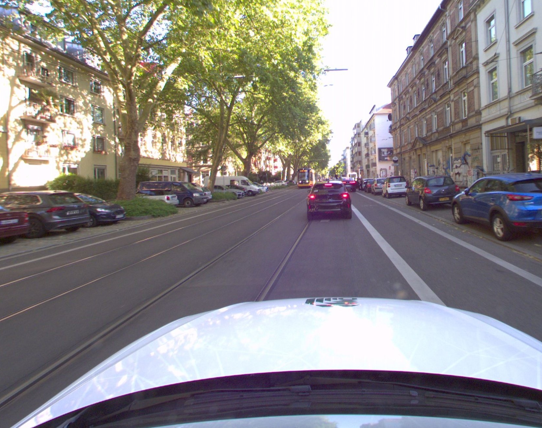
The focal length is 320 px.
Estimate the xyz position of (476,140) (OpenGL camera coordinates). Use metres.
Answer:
(13.90, 4.79, -18.84)

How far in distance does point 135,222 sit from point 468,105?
21833mm

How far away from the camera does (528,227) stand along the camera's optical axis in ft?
20.0

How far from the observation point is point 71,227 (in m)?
14.2

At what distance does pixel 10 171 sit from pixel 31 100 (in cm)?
676

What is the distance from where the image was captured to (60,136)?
28880mm

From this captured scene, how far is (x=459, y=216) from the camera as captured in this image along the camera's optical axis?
9117 mm

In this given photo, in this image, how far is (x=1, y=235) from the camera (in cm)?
1116

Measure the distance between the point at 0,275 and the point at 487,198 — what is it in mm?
10603

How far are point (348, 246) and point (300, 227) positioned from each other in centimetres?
345

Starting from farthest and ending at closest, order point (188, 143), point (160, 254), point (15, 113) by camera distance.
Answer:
1. point (188, 143)
2. point (15, 113)
3. point (160, 254)

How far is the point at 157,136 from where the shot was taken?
43.0 metres

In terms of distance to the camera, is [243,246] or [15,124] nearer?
[243,246]

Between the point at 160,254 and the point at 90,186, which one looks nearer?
the point at 160,254

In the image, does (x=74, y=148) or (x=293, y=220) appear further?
(x=74, y=148)

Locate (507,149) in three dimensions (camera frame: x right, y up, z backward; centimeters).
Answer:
(1335, 350, -1552)

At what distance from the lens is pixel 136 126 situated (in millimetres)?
18678

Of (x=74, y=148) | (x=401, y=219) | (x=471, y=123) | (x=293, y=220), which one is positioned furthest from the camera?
(x=74, y=148)

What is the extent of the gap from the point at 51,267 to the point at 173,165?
4138 centimetres

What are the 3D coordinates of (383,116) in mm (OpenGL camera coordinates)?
(23137, 19599, -60172)

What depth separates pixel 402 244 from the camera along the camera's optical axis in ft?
22.6

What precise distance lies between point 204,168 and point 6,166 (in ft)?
135

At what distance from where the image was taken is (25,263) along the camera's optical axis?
327 inches
